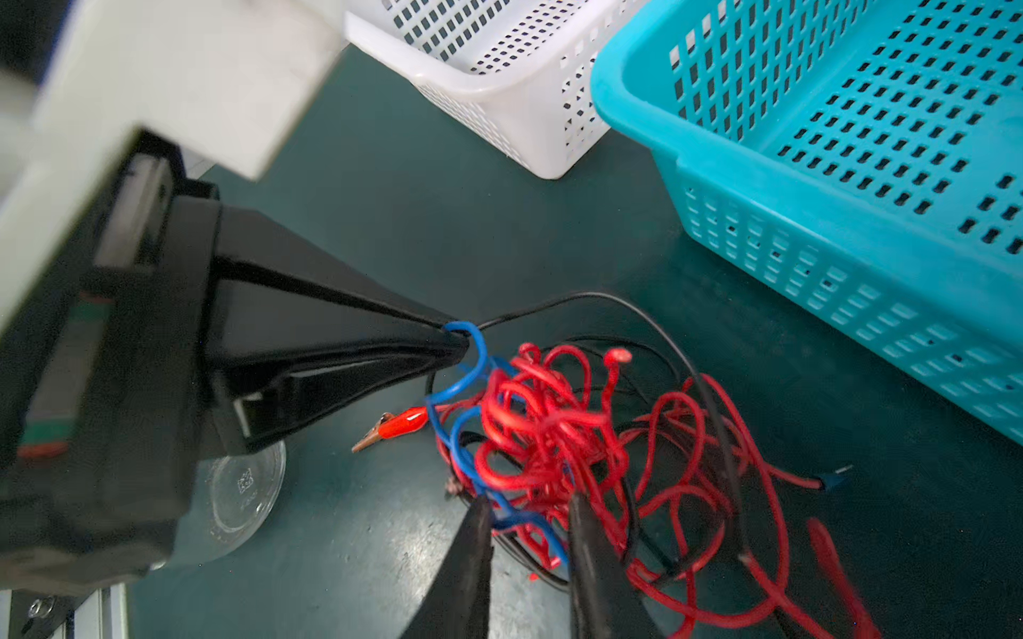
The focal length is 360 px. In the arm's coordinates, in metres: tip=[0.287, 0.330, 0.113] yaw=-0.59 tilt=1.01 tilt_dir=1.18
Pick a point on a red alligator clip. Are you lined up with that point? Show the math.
Red alligator clip: pixel (396, 427)
Where the gripper would land if it went straight down: (540, 514)
Offset right in the image ≈ -0.110 m
Offset up in the image ≈ 0.046 m
Image right, in the arm's axes = (cos(yaw), sin(yaw)) = (cos(-0.59), sin(-0.59)) = (0.831, -0.556)
Image up, in the arm's axes = (-sin(yaw), cos(yaw)) = (0.556, 0.831)
Move = offset right × image right + offset up × image up = -0.110 × (0.831, -0.556) + 0.046 × (0.556, 0.831) = (-0.066, 0.099) m
New position = tip + move = (0.287, 0.330) + (-0.066, 0.099) = (0.221, 0.429) m
Distance to move = √((-0.066)² + 0.099²) = 0.119 m
Lined up (within 0.02 m)? 0.119 ≥ 0.02, so no
